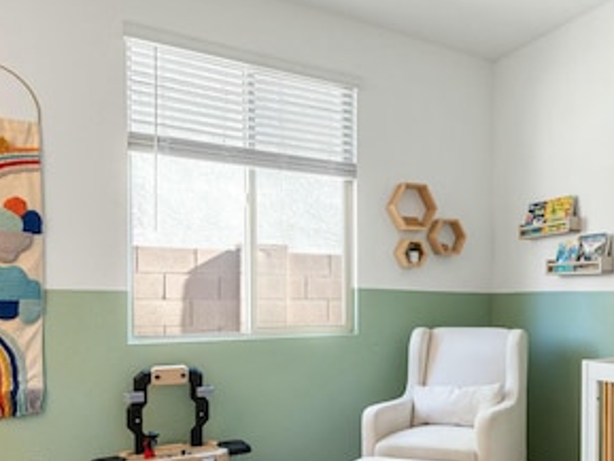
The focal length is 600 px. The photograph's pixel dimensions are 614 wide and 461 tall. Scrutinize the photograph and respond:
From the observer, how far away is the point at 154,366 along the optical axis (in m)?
2.92

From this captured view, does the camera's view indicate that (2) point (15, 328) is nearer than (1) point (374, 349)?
Yes

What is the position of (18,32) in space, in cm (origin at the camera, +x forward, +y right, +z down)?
(290, -111, -77)

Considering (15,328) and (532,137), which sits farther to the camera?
(532,137)

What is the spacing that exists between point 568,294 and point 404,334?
3.17ft

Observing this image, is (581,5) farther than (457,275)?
No

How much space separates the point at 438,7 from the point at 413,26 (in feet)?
0.87

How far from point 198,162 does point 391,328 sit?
1.33 meters

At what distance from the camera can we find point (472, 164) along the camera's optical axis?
12.3ft

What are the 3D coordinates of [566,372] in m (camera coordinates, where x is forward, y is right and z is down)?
(3.10, 1.44, 0.79)

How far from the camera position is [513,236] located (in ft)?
11.7

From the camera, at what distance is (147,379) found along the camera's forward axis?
2.82 metres

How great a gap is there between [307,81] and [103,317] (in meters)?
1.55

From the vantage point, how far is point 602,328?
2.88 metres

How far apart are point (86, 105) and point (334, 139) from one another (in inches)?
45.9

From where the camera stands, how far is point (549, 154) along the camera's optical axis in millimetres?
3330

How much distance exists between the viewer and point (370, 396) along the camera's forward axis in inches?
130

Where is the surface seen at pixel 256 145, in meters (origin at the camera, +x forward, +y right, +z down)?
(3.25, -0.22, -0.41)

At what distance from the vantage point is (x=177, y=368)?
9.36 feet

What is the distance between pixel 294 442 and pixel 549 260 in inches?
67.8

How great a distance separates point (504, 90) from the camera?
12.3 feet
